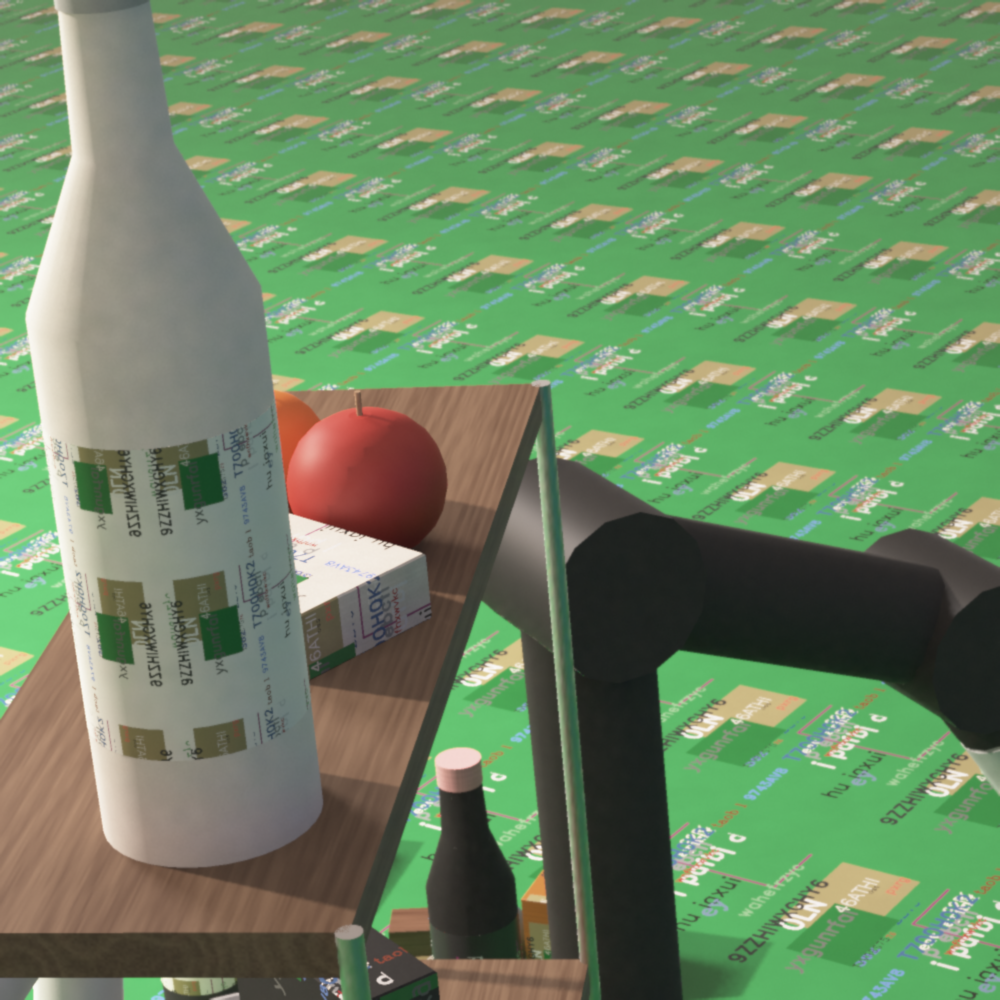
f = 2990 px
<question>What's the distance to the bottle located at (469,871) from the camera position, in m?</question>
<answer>about 1.96 meters</answer>
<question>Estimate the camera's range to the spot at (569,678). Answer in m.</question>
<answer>about 1.46 meters</answer>
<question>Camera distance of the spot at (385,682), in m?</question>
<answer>about 1.12 meters</answer>
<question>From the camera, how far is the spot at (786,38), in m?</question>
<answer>about 4.60 meters</answer>
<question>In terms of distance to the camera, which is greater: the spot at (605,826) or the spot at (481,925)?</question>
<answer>the spot at (481,925)</answer>
